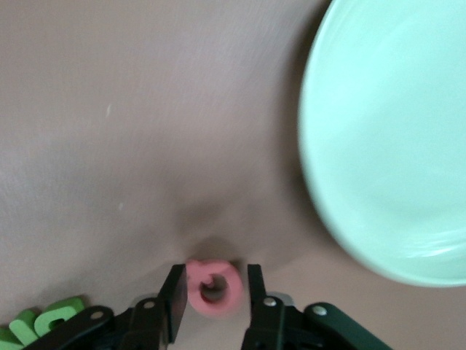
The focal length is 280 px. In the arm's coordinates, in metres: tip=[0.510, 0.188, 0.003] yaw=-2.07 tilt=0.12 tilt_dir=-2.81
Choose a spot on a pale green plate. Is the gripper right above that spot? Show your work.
Pale green plate: pixel (382, 125)
Going straight down, the gripper lands at: (216, 275)
Offset right in the image ≈ 0.098 m
Offset up in the image ≈ 0.087 m
Image right, in the arm's axes = (cos(yaw), sin(yaw)) = (cos(-2.07), sin(-2.07)) = (-0.479, -0.878)
Image up, in the arm's axes = (-sin(yaw), cos(yaw)) = (0.878, -0.479)
Move = offset right × image right + offset up × image up = 0.098 × (-0.479, -0.878) + 0.087 × (0.878, -0.479) = (0.029, -0.128) m
Goal = tip + move = (0.510, 0.188) + (0.029, -0.128) = (0.539, 0.060) m
Distance to move = √(0.029² + (-0.128)²) = 0.131 m
Lined up (within 0.02 m)? 0.131 ≥ 0.02, so no
